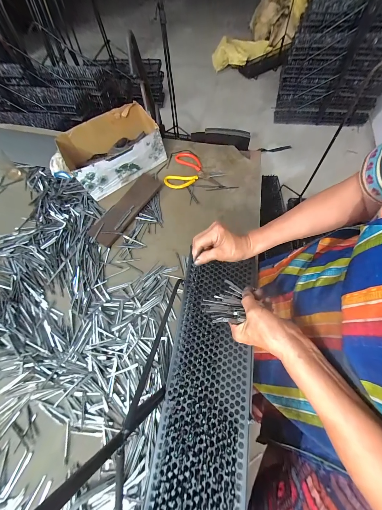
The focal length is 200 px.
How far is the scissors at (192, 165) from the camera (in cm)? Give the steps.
Opposite edges: (170, 188), (221, 172)
Real size across the line of sight ~ 17.1 cm
Size in pixels = sqrt((221 - 170)**2 + (188 - 172)**2) = 53 px
Distance from the camera = focal length * real size / size in pixels = 200 * 17.1 / 53 = 64.5 cm
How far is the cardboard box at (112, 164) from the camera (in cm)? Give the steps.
Opposite edges: (55, 176), (157, 125)
Real size across the line of sight ~ 36.7 cm
Size in pixels = sqrt((157 - 55)**2 + (176 - 125)**2) = 114 px
Distance from the camera = focal length * real size / size in pixels = 200 * 36.7 / 114 = 64.4 cm
